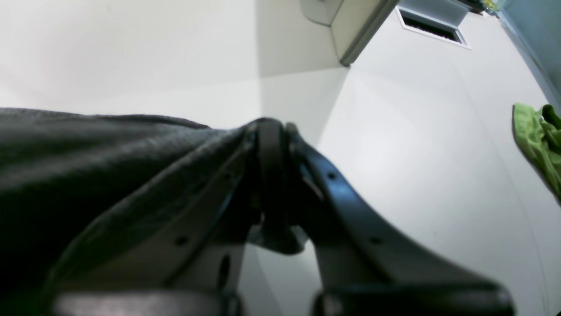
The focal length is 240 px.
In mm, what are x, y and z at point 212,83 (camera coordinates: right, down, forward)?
(-92, -101, 325)

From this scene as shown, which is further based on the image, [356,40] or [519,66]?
[519,66]

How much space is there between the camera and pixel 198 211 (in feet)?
0.22

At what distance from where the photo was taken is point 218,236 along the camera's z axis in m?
0.07

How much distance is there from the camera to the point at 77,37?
0.29 meters

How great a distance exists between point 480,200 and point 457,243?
0.383 feet

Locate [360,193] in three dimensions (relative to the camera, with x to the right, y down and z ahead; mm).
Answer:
(108, 48, 326)

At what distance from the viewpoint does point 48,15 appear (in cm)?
28.6

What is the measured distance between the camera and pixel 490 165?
465 millimetres

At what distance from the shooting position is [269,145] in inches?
3.91

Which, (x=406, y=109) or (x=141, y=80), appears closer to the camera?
(x=141, y=80)

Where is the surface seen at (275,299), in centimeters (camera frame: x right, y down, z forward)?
(-0.5, 13.9, 23.6)

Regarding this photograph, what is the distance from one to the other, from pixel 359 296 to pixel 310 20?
52.5 cm

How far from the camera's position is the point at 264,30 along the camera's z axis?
16.18 inches

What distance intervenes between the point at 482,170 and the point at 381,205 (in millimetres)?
269

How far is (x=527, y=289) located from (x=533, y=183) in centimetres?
25.3

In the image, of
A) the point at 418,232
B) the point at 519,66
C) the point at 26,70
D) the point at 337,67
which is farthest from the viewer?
the point at 519,66

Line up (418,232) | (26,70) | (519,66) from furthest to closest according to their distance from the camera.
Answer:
(519,66), (418,232), (26,70)

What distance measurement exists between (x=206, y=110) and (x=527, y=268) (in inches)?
21.28

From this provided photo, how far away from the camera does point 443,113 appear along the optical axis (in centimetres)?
49.0

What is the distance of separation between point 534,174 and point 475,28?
0.57 m

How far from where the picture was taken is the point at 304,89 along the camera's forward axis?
1.244ft

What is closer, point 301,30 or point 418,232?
point 418,232
